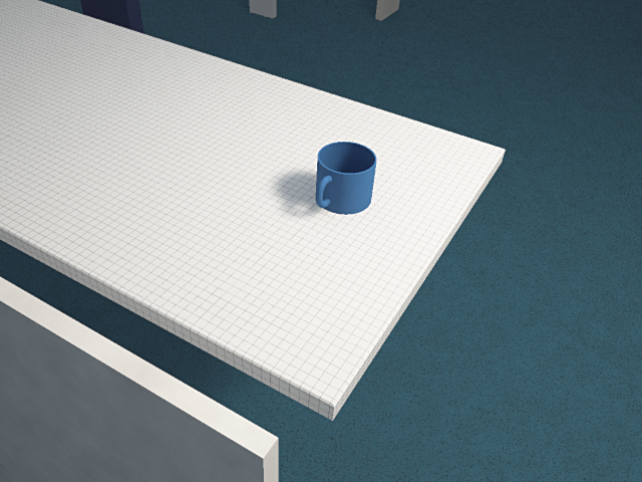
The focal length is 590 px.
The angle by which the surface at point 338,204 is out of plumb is 0°.
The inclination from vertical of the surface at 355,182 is 0°.
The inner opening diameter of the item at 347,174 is 80 mm.
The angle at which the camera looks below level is 41°.
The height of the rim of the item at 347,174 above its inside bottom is 68 mm.
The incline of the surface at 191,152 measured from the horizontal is 0°.
